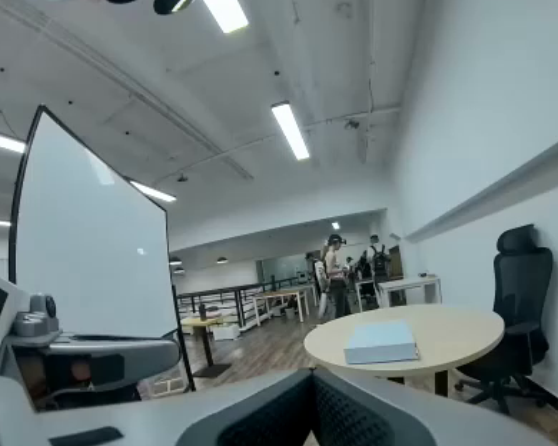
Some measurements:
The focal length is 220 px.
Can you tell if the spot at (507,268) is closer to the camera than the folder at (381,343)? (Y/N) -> N
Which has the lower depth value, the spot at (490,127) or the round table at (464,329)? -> It looks like the round table at (464,329) is nearer.
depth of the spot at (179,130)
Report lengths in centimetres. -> Close to 310.0 centimetres.
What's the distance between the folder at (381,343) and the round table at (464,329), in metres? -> It's about 0.420 metres.
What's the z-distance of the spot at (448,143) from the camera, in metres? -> Estimated at 1.545 metres.
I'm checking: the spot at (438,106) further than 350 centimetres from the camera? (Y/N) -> N
